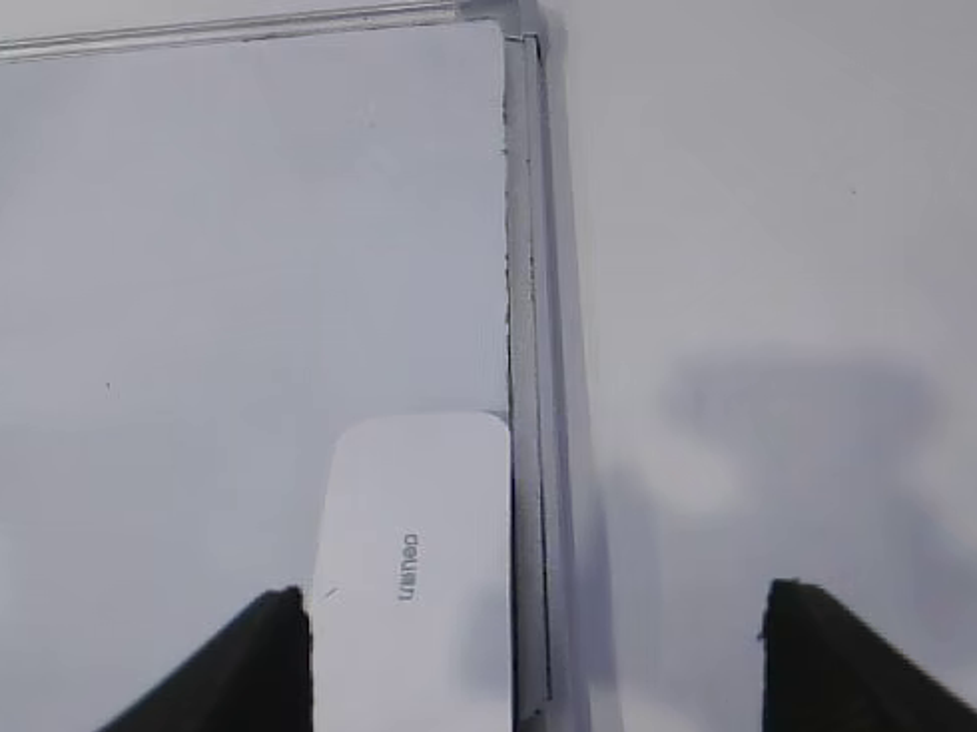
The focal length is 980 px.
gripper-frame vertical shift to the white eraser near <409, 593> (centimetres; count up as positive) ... -9.1
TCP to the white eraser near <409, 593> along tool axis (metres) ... 0.152
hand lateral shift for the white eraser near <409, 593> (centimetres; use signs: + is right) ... -3.4
